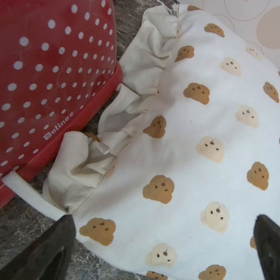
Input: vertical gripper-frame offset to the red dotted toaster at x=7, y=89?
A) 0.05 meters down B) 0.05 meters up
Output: B
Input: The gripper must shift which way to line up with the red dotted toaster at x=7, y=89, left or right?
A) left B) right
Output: A
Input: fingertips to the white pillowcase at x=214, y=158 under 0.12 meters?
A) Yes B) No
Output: B
